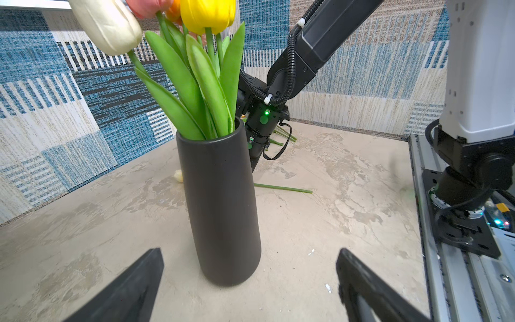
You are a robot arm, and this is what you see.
Question: What is the distance between the camera and the black pot near x=215, y=161?
A) 7.8 cm
B) 16.9 cm
Answer: B) 16.9 cm

Question: The black pot near x=215, y=161 width?
A) 4.3 cm
B) 7.8 cm
Answer: B) 7.8 cm

